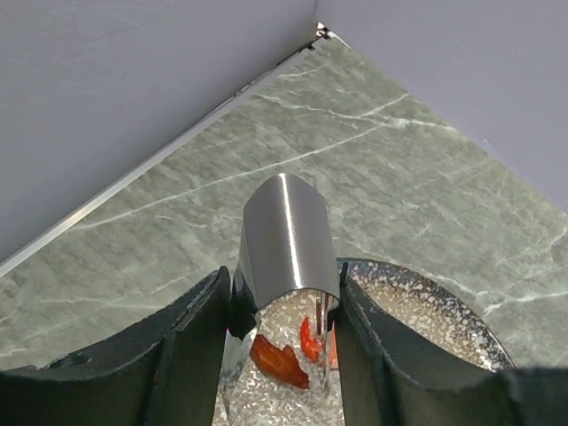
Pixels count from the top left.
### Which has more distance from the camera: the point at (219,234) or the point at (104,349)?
point at (219,234)

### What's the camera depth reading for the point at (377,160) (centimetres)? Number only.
45.7

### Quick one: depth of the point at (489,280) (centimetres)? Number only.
41.0

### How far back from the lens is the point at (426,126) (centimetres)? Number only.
48.7

